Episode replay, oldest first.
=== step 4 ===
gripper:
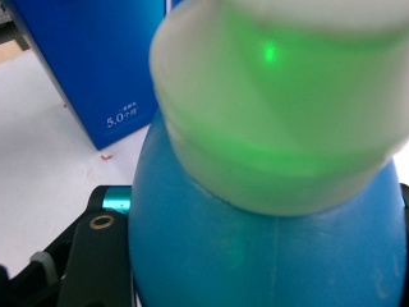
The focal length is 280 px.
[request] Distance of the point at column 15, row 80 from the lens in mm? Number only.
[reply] 347
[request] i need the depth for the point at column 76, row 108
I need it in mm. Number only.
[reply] 233
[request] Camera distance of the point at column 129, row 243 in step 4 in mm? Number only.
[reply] 71
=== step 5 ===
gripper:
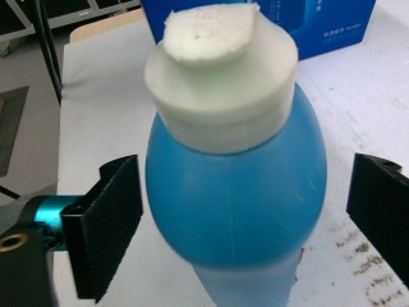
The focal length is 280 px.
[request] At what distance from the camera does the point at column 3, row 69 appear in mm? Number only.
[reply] 1676
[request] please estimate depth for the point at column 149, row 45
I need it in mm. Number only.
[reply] 409
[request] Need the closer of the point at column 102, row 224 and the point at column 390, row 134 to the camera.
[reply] point at column 102, row 224
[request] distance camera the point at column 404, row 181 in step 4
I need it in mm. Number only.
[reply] 255
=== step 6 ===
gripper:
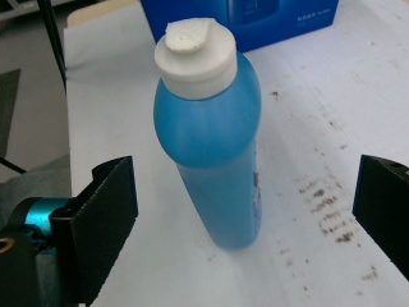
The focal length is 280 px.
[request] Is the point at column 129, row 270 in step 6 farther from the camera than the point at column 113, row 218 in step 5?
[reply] Yes
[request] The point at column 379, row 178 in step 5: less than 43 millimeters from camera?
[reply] No
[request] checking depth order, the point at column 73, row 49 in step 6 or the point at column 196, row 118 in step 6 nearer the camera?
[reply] point at column 196, row 118 in step 6
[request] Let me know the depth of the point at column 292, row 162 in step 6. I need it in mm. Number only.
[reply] 282
